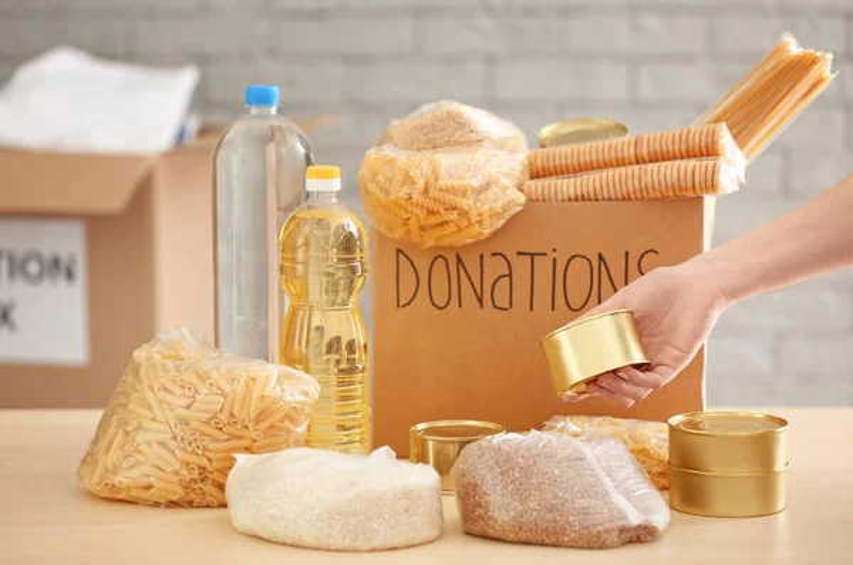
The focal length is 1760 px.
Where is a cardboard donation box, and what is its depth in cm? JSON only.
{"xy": [509, 312], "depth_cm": 178.5}
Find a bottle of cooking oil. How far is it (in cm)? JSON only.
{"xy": [327, 310], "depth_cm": 172.5}
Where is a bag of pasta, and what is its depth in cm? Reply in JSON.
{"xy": [191, 423], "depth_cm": 158.3}
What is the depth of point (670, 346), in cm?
166.0
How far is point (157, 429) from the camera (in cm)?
158.8
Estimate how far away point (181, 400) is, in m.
1.589
